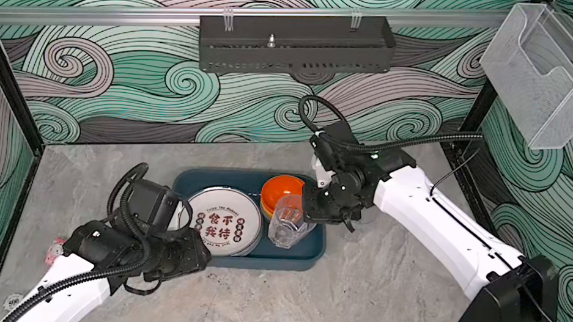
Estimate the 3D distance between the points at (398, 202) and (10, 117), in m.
1.00
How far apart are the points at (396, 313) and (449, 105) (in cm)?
60.8
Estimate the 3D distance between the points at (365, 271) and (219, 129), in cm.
54.4
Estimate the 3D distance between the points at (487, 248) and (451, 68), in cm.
75.7
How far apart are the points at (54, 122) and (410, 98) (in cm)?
97.3
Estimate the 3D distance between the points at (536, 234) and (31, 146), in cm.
128.7
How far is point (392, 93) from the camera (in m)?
1.17
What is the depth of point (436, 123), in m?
1.26
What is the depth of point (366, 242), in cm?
104.2
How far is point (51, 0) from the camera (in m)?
0.97
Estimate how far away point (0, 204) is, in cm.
109.8
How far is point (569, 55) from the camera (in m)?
0.86
